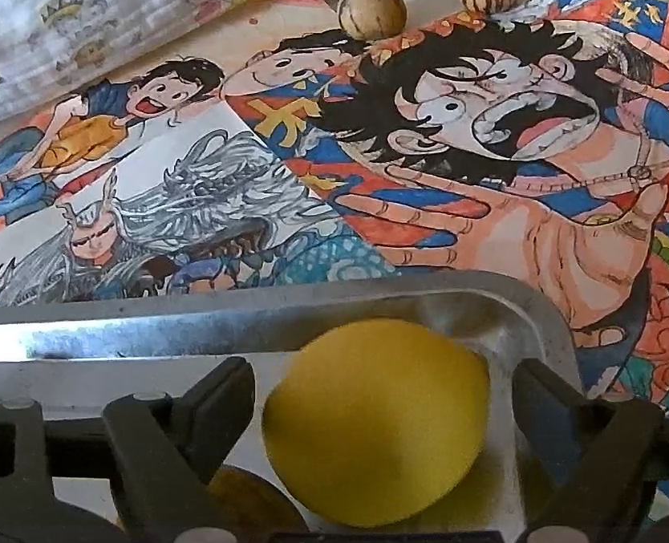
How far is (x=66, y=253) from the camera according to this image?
0.311 metres

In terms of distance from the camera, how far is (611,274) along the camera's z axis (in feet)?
0.702

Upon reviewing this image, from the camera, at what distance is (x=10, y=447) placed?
0.265 ft

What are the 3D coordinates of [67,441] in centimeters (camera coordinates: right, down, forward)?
(-4.2, 2.7, 8.6)

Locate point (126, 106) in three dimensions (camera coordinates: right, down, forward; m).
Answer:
(-0.164, -0.125, 0.436)

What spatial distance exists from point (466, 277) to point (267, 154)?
0.166 meters

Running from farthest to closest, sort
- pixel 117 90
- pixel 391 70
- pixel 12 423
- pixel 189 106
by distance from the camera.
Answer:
pixel 117 90 > pixel 189 106 > pixel 391 70 > pixel 12 423

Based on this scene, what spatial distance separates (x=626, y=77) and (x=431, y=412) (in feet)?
0.918

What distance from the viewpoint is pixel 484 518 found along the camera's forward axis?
0.159 metres

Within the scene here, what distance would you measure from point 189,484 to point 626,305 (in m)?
0.183

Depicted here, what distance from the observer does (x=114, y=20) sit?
1.334 ft

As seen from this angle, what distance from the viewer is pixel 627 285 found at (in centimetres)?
20.8

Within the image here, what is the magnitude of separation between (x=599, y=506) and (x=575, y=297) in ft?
0.535

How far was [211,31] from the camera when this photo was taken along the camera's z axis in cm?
46.6

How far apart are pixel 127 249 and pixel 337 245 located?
11.6cm

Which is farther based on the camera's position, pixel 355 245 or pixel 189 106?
pixel 189 106

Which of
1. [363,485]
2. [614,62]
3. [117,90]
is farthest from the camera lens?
[117,90]

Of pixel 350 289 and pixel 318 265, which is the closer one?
pixel 350 289

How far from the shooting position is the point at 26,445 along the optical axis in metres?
0.076

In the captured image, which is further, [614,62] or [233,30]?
[233,30]

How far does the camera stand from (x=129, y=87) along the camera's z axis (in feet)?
1.480

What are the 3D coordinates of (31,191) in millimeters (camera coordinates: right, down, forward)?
(-212, -52, 378)

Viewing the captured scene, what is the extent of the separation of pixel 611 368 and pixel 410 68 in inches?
9.95
